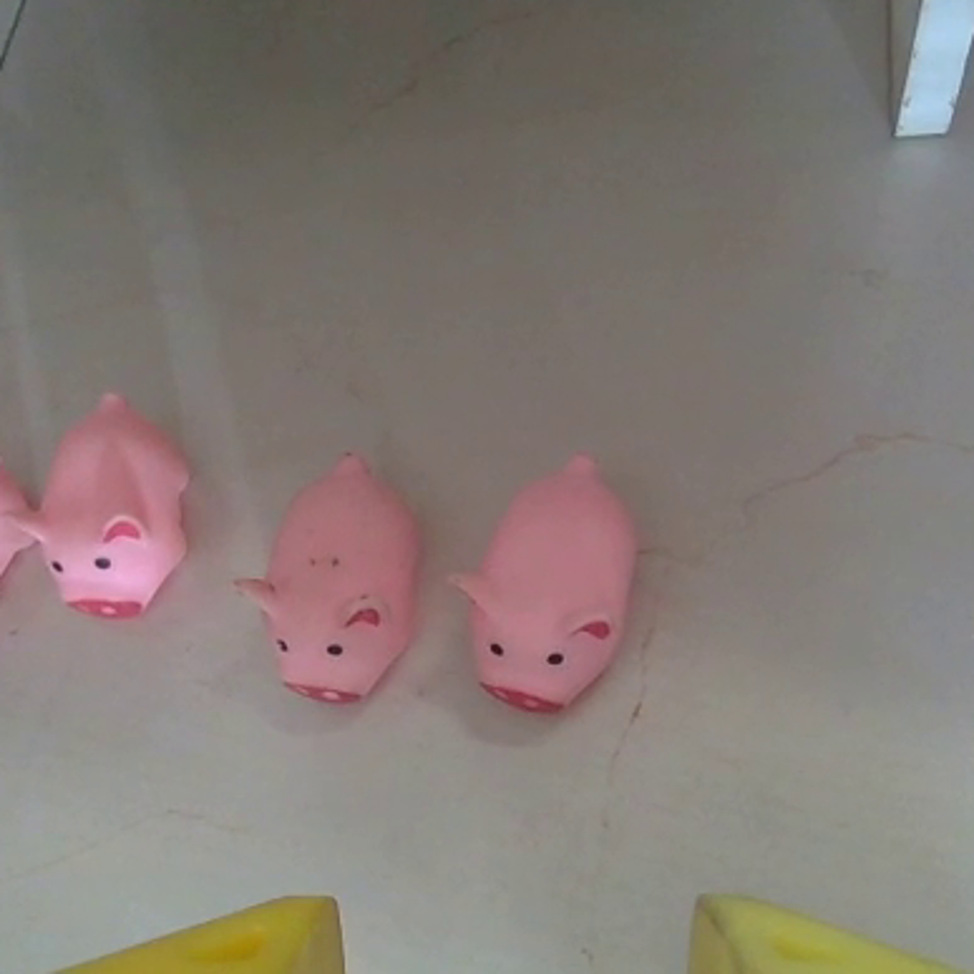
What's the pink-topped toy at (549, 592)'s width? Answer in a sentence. The estimated width of the pink-topped toy at (549, 592) is 0.042 m.
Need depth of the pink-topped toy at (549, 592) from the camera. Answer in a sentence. In camera coordinates, the pink-topped toy at (549, 592) has a depth of 0.187 m.
